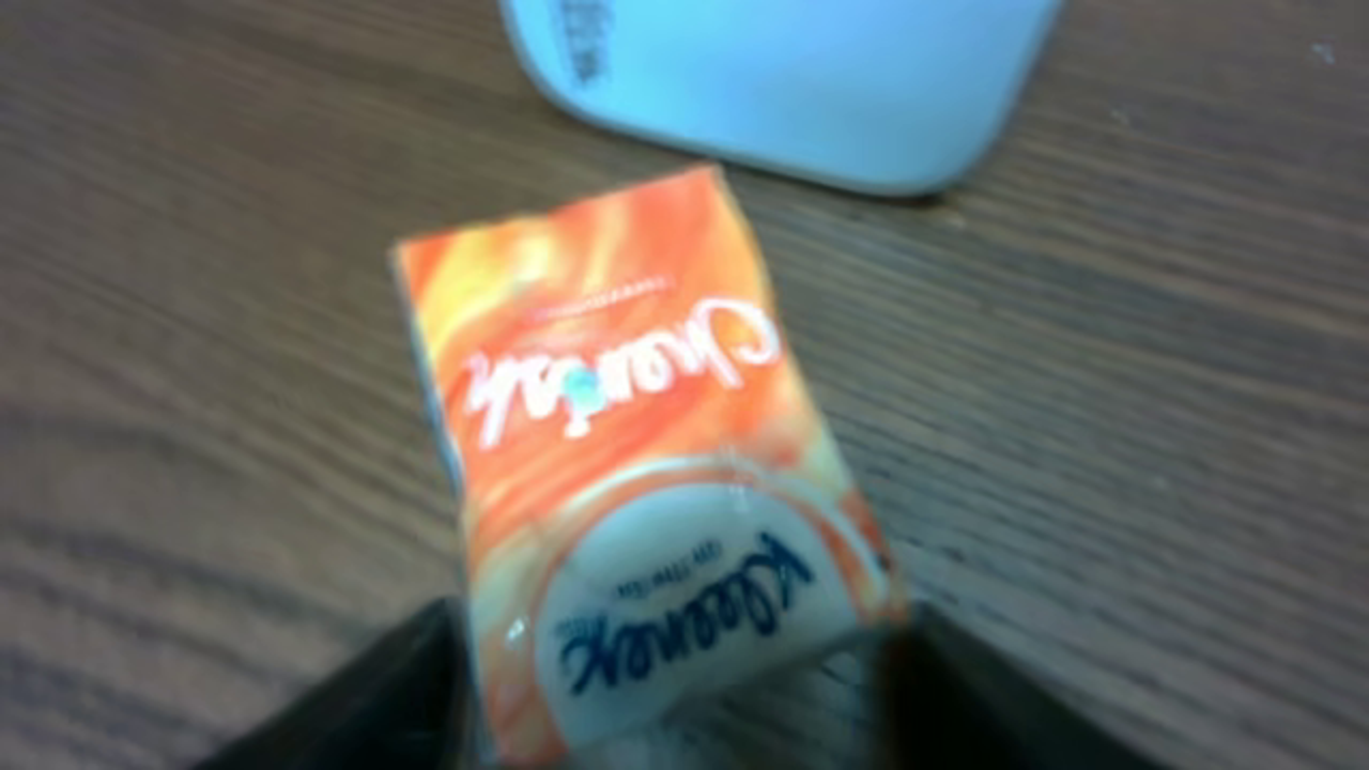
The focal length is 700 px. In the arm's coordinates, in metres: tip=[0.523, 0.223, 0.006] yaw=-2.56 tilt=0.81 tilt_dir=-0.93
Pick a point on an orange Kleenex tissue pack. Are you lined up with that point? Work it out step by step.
Orange Kleenex tissue pack: at (677, 555)
Spot straight below the gripper: (676, 636)
Gap right in the picture ≈ 0.002 m
Gap up in the picture ≈ 0.008 m
Picture right, in the arm's axes = (cos(yaw), sin(yaw)) = (cos(-2.56), sin(-2.56)) = (-0.836, -0.549)
Picture up, in the arm's axes = (-sin(yaw), cos(yaw)) = (0.549, -0.836)
Move = gap right × picture right + gap up × picture up = 0.002 × (-0.836, -0.549) + 0.008 × (0.549, -0.836) = (0.003, -0.008) m
New position = tip + move = (0.523, 0.223) + (0.003, -0.008) = (0.526, 0.215) m
Distance to move = √(0.003² + (-0.008)²) = 0.009 m
Lined up (within 0.02 m)? 0.009 < 0.02, so yes
